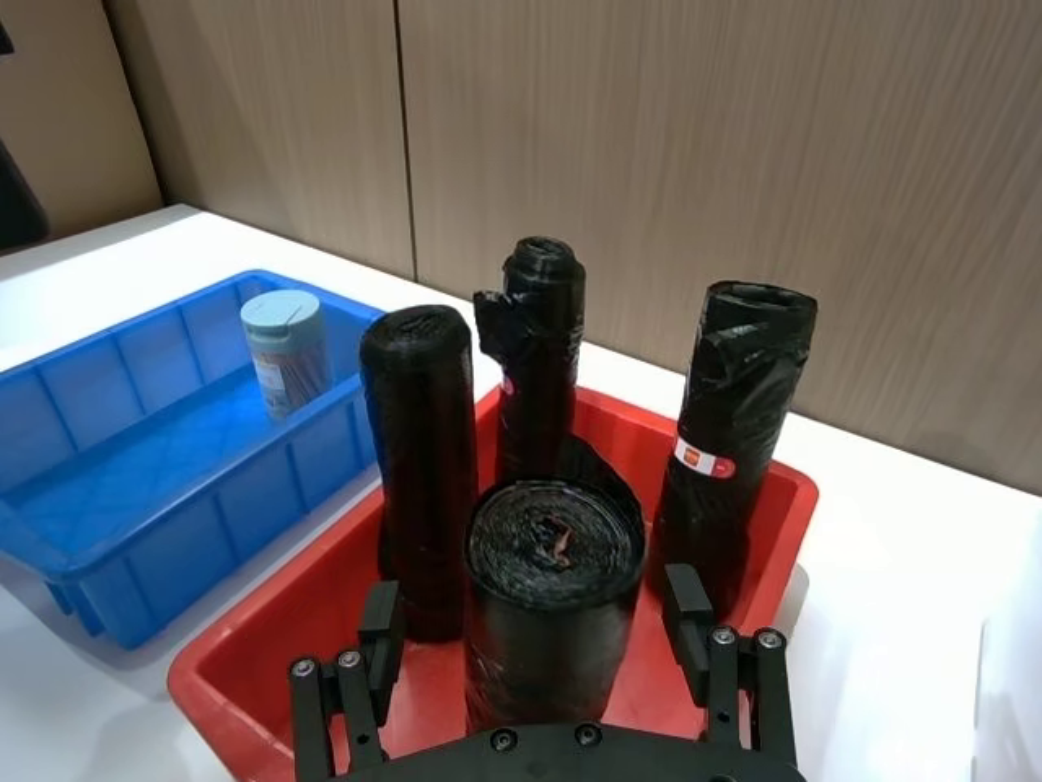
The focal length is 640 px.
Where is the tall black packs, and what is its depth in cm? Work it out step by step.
Pixel: (427, 465)
Opposite edges: (381, 476), (478, 471)
Size in pixels = √((478 - 381)² + (476 - 471)²) = 97 px
True size ≈ 3.9 cm
Depth = focal length × true size / size in pixels = 640 × 3.9 / 97 = 25.7 cm
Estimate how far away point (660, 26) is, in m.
0.402
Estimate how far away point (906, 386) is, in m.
0.426
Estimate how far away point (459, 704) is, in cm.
28.5
